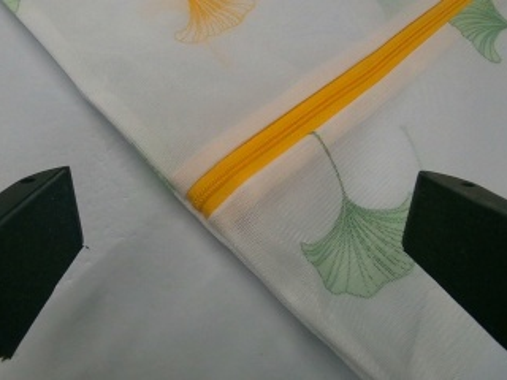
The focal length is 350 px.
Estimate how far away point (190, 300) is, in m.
0.12
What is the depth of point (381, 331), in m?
0.11
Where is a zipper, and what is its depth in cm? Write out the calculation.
Location: (320, 106)
Edge pixels: (320, 89), (338, 111)
Size in the image = √((338 − 320)² + (111 − 89)²) = 28 px
Actual size ≈ 1.3 cm
Distance = focal length × actual size ÷ size in the image = 350 × 1.3 ÷ 28 = 16.2 cm
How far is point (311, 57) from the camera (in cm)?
15.9
